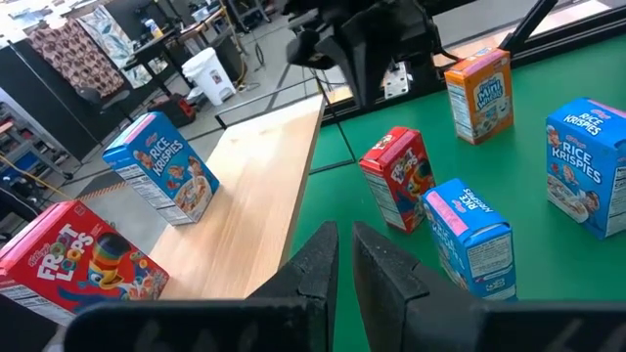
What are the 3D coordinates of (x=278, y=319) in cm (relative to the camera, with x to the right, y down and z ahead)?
(-0.4, 1.6, 3.5)

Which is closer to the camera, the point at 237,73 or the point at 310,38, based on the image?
the point at 310,38

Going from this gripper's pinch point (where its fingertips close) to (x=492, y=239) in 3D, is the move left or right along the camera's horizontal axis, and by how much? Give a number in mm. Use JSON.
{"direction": "right", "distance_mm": 129}

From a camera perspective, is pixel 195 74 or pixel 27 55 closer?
pixel 195 74

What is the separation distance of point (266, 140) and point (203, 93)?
3.904m

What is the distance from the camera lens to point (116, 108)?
4789mm

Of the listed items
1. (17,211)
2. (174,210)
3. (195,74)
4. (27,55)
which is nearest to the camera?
(174,210)

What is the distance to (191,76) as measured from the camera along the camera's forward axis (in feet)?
11.730

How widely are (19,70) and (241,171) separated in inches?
203.09

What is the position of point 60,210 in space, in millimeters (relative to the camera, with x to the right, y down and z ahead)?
(-211, 26, 258)

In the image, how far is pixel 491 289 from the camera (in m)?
0.289

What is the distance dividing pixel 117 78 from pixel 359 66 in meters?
5.500

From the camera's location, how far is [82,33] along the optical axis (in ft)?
14.348

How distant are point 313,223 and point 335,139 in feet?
0.741

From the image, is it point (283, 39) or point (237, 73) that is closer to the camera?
point (237, 73)

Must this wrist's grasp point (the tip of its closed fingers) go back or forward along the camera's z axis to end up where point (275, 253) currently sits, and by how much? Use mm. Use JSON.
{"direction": "forward", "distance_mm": 184}

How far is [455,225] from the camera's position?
261 millimetres

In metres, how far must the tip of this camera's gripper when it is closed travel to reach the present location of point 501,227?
0.193

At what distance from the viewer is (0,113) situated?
397.9cm

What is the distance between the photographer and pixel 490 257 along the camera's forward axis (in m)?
0.260

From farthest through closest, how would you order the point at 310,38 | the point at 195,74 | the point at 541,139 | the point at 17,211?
the point at 195,74
the point at 17,211
the point at 541,139
the point at 310,38

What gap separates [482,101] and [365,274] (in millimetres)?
454

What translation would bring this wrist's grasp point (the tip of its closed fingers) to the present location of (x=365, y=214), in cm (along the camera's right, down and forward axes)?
(6.6, 3.5, 37.8)

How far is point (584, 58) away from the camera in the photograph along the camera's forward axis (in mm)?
535

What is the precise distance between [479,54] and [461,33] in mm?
2794

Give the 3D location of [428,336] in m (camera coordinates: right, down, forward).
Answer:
(0.017, 0.024, 0.048)

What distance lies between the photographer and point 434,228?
320 mm
